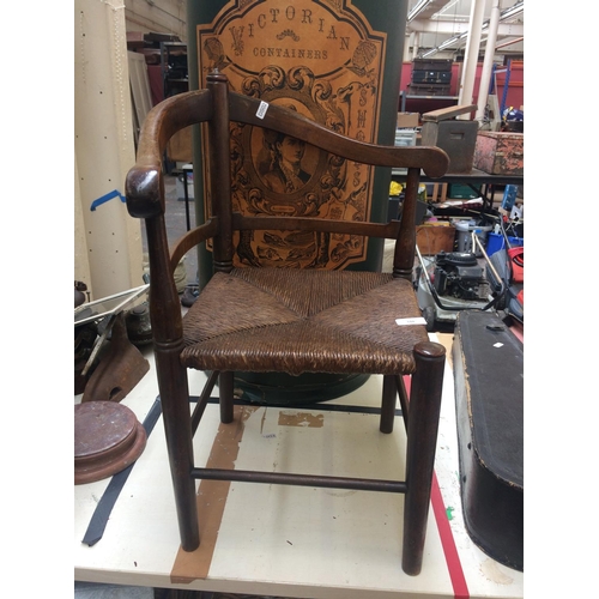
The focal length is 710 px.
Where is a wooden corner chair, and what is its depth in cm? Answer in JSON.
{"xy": [284, 306], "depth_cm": 104.2}
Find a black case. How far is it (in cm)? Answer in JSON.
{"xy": [491, 433], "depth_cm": 105.4}
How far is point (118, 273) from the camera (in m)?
1.426
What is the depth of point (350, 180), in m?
1.164
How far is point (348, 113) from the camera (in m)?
1.134
